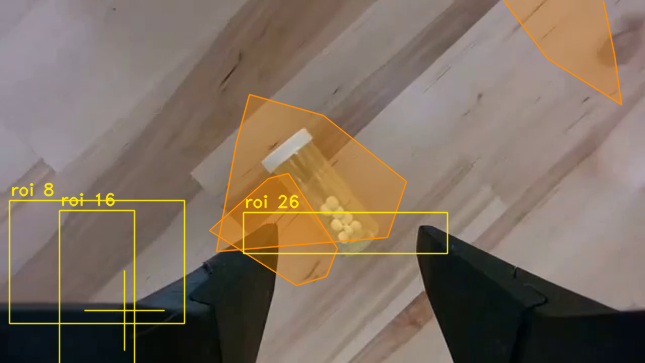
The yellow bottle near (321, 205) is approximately 0.025 m in width.
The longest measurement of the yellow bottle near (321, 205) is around 0.068 m.
